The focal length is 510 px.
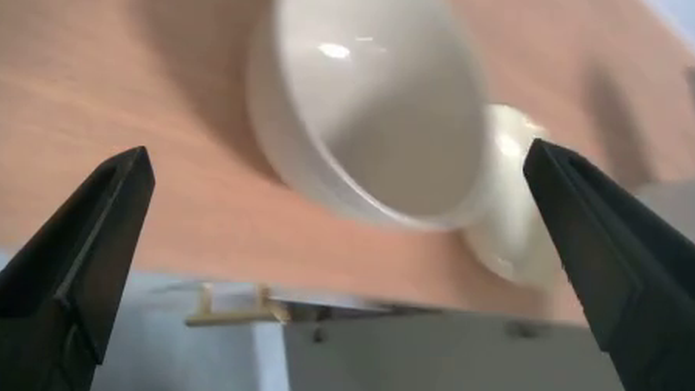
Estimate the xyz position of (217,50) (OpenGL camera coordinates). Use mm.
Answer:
(-68, 76, -259)

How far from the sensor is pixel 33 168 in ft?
0.589

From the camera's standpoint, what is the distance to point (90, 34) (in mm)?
210

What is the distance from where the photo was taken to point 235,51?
266 millimetres

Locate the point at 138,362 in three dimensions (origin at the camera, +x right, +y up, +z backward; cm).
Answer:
(-39.0, -31.1, -92.1)

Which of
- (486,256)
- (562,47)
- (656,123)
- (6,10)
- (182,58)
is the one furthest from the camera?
(656,123)

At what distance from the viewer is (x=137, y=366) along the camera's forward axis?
91.8 cm

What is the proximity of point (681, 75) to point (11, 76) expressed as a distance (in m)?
1.200

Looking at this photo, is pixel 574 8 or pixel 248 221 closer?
pixel 248 221

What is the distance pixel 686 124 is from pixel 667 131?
0.449ft

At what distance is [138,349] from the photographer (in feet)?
3.032

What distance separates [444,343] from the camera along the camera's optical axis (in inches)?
28.70

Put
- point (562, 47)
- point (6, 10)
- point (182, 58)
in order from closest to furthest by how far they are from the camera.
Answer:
point (6, 10) < point (182, 58) < point (562, 47)

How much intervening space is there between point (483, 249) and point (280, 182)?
180 millimetres

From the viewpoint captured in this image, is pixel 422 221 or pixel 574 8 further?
pixel 574 8

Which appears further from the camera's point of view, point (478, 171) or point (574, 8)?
point (574, 8)

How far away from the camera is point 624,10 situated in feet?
2.913

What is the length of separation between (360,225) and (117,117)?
147mm

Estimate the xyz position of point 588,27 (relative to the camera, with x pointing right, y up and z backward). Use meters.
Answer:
(0.345, 0.243, -0.750)

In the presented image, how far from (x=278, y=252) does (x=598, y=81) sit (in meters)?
0.611

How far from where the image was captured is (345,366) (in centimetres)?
86.8

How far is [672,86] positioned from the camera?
3.236 feet

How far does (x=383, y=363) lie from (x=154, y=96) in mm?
675
